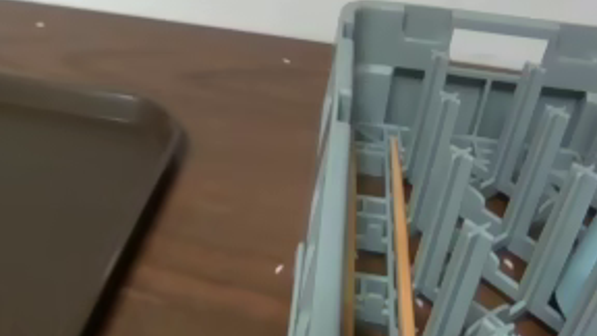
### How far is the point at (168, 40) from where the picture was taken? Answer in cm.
58.9 cm

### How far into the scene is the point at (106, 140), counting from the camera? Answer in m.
0.446 m

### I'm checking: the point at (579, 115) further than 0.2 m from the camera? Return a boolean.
true

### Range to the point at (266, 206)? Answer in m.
0.409 m

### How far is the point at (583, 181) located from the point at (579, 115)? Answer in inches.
6.8 in

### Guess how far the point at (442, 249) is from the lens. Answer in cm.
33.5 cm

